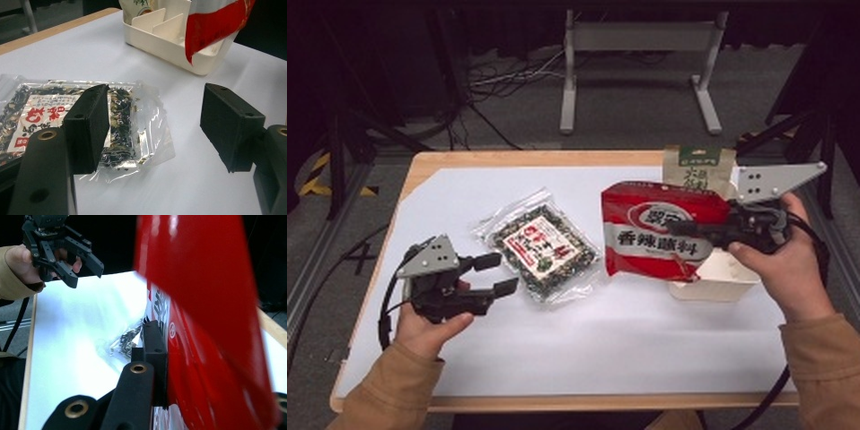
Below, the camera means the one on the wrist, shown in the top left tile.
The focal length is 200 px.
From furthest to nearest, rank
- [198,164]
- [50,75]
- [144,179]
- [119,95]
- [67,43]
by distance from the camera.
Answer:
1. [67,43]
2. [50,75]
3. [119,95]
4. [198,164]
5. [144,179]

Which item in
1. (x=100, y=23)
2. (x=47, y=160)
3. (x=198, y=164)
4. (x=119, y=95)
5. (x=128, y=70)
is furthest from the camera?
(x=100, y=23)

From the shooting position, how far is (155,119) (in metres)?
0.273

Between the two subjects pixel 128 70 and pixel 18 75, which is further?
pixel 128 70

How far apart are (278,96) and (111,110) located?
32.7 cm

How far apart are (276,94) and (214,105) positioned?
0.367 metres

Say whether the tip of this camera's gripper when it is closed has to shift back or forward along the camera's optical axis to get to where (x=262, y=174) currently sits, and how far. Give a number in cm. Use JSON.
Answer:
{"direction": "back", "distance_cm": 3.7}

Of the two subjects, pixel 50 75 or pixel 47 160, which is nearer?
pixel 47 160

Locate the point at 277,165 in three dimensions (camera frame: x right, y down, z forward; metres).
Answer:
(0.043, 0.018, 0.061)

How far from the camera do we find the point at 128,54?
42.9cm

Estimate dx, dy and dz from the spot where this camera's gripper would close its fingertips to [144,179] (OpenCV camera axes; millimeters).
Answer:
(-3, 90, 124)

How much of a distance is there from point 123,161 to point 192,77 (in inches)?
9.42

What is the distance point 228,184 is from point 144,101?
6.25 inches

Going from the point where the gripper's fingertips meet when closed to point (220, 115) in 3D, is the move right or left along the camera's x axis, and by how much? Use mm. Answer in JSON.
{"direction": "right", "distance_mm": 31}

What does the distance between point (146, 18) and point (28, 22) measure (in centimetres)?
160.5

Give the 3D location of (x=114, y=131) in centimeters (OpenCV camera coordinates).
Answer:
(-3.8, 3.1, 25.7)

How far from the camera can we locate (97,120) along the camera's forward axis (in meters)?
0.086

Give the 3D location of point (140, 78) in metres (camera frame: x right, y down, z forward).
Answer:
(-0.006, -0.056, 0.372)

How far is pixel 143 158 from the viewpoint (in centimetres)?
23.3

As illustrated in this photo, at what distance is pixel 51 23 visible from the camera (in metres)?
1.935

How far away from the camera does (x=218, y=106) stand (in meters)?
0.092

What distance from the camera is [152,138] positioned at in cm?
25.2

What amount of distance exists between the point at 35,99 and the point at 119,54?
206 mm

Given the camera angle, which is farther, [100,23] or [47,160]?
[100,23]

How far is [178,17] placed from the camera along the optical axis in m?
0.460

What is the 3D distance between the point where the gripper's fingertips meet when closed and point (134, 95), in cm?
20.9

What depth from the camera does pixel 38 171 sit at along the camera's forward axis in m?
0.056
